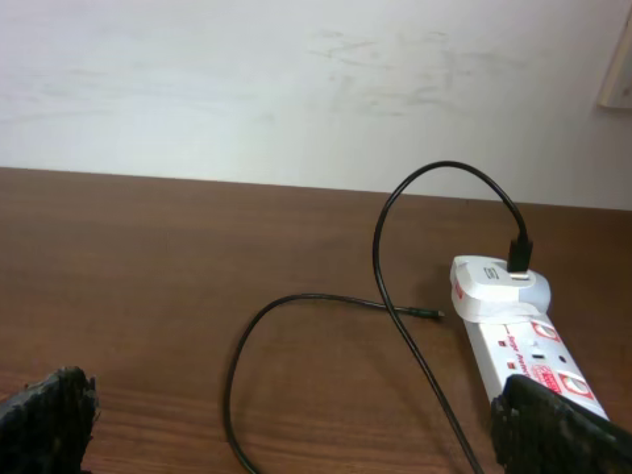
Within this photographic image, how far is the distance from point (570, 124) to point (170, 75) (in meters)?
0.532

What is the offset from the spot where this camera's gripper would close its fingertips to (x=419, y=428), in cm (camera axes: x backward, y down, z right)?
(-19.3, 9.3, 7.3)

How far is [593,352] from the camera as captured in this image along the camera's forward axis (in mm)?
363

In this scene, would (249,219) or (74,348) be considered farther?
(249,219)

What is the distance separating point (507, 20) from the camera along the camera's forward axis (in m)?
0.513

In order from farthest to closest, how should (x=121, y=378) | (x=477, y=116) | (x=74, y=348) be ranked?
1. (x=477, y=116)
2. (x=74, y=348)
3. (x=121, y=378)

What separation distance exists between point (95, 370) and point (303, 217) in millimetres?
301

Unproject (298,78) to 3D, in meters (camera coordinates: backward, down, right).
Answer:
(-0.555, -0.206, -0.024)

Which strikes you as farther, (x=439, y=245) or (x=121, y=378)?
(x=439, y=245)

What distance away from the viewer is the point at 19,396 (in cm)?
7.3

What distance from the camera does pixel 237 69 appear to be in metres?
0.552

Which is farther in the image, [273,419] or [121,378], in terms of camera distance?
[121,378]

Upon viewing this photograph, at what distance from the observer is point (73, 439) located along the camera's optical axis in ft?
0.281

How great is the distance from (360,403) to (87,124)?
540 mm

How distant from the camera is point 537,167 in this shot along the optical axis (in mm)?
601

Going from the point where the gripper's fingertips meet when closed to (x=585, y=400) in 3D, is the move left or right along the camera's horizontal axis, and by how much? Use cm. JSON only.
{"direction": "right", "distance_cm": 18.0}

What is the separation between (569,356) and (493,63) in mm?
373

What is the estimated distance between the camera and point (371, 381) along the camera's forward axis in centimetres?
31.9

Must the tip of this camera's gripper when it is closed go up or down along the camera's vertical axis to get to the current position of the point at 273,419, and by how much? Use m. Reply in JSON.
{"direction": "down", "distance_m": 0.088}

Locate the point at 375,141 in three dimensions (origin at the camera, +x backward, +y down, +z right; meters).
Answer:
(-0.592, -0.131, 0.082)

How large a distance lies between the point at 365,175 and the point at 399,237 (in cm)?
14.1

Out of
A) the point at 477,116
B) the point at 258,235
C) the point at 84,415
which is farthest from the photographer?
the point at 477,116

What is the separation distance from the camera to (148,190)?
0.592 meters

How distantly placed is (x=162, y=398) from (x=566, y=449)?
0.276 meters

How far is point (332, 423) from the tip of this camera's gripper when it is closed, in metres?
0.212

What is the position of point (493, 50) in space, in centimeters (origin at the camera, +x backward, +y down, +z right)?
(-52.9, -22.8, 21.7)

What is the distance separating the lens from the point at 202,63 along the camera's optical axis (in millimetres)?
550
